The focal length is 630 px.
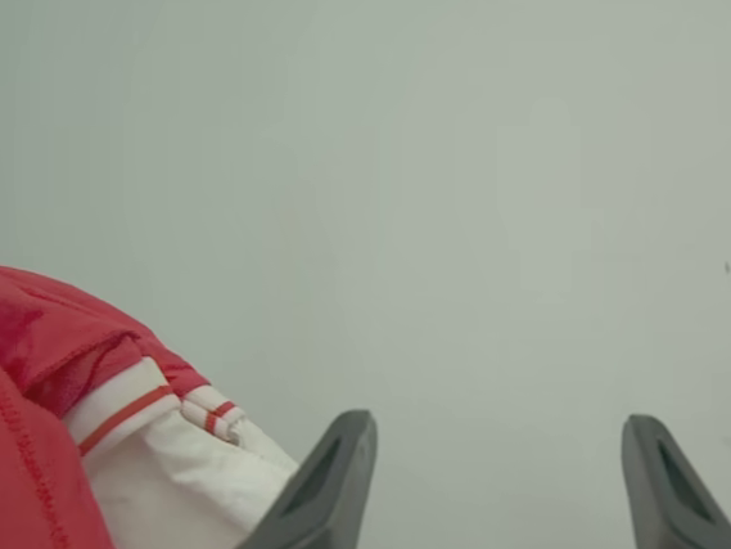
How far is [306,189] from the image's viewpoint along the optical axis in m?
0.62

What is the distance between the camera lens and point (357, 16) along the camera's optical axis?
59.2 centimetres

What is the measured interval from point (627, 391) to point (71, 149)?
584mm

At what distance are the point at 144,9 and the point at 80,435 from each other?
21.54 inches

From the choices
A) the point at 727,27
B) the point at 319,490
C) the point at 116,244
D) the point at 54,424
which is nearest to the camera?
the point at 319,490

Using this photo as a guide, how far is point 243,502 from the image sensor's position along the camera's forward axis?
0.703 ft

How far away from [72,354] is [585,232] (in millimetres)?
425

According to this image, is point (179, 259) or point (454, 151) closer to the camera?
point (454, 151)

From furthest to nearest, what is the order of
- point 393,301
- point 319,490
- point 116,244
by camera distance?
1. point 116,244
2. point 393,301
3. point 319,490

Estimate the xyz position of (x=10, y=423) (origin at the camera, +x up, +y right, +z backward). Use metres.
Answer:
(-0.042, -0.096, -0.187)

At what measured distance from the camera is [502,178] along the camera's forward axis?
0.55 meters

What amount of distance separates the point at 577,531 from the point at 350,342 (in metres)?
0.29

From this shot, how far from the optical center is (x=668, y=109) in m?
0.50

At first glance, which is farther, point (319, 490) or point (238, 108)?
point (238, 108)

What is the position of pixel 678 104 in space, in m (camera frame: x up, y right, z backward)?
(0.141, 0.250, -0.497)

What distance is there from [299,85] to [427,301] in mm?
219

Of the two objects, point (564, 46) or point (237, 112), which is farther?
point (237, 112)

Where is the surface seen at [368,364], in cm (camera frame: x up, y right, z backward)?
(-8.6, -0.1, -61.0)

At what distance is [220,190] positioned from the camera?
2.137 feet

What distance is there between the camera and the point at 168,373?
0.23m

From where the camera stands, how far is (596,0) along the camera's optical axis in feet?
1.70

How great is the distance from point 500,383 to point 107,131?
44.6cm

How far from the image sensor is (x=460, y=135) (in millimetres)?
565
